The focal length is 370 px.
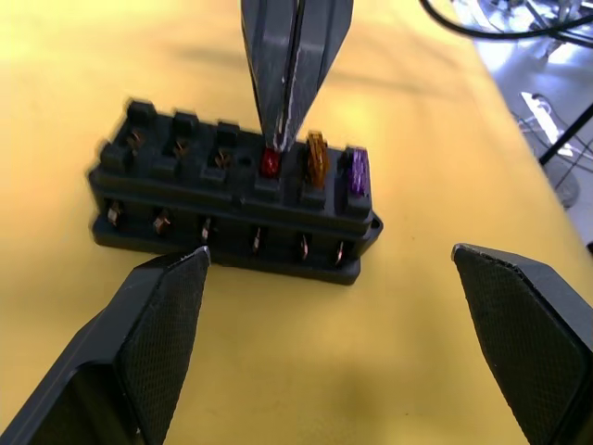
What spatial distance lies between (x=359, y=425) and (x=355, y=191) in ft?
0.23

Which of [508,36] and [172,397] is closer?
[172,397]

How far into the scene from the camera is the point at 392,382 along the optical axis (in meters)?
0.11

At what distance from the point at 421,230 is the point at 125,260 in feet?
0.37

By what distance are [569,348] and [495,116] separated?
0.678 ft

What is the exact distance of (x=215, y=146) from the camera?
12.6cm

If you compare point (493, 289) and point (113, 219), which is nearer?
point (493, 289)

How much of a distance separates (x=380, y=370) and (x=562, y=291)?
61mm

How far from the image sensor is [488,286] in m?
0.08

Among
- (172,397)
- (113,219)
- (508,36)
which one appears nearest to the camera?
(172,397)

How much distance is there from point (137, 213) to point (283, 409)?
0.08m

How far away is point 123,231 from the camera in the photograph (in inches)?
4.75

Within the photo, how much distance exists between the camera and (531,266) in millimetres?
74

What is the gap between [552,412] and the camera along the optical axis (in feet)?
0.20

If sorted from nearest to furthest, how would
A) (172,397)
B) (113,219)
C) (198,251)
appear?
(172,397) < (198,251) < (113,219)

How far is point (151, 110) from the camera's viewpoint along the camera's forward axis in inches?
4.82

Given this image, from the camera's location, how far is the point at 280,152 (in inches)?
4.80

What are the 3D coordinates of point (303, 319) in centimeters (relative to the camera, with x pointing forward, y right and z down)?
(12.0, 0.2, 3.2)

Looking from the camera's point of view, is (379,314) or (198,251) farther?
(379,314)

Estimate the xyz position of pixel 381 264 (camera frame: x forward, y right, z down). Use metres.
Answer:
(0.139, 0.032, 0.016)

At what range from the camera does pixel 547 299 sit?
6.5cm

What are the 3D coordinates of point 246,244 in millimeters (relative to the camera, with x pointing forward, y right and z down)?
(126, -17, 8)

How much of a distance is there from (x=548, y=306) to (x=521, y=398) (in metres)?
0.02
